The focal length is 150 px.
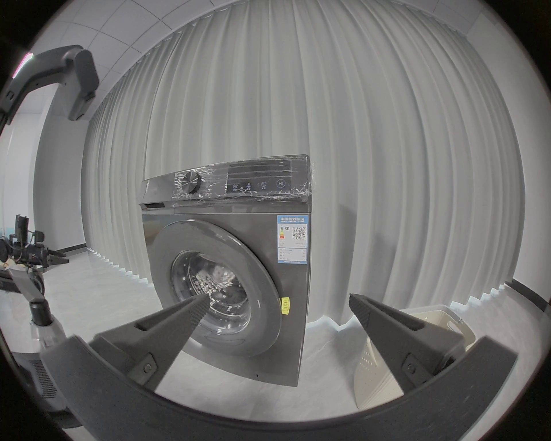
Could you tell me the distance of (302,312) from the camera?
339 millimetres

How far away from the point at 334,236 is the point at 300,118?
637 millimetres

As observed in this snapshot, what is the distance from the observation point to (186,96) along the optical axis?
753mm

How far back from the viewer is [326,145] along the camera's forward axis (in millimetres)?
646

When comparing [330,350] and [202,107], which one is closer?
[330,350]

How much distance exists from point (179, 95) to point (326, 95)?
1040 mm

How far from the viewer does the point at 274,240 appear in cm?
33.0

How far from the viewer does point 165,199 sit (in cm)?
38.0

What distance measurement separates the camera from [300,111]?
2.169 feet

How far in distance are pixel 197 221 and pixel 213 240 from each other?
2.66 inches

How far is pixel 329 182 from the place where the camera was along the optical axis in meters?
0.70

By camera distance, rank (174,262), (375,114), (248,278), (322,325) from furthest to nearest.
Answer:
(322,325), (375,114), (174,262), (248,278)

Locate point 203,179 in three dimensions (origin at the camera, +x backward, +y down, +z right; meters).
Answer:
(-0.349, -0.103, -0.183)

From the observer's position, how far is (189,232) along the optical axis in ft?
1.26

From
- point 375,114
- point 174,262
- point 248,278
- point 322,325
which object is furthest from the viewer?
point 322,325

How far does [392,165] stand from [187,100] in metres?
1.31

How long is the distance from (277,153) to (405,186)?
66.4 centimetres

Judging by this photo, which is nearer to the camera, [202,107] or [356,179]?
[356,179]

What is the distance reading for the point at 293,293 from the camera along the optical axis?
1.110 feet

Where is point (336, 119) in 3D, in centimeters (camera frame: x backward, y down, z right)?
(-63.1, -50.5, 30.7)

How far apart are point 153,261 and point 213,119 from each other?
839 millimetres

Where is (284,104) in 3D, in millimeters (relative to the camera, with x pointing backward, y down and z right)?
(-677, -615, 49)

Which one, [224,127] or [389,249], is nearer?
[389,249]
